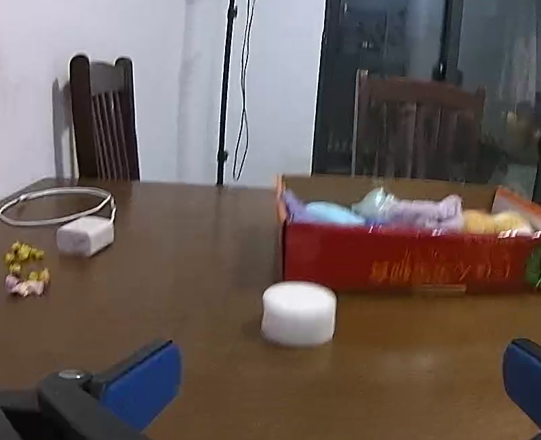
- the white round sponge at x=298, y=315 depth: 38.8cm
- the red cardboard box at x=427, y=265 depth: 48.4cm
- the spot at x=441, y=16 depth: 213.0cm
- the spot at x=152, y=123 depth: 176.7cm
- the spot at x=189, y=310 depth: 44.7cm
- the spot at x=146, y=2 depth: 147.5cm
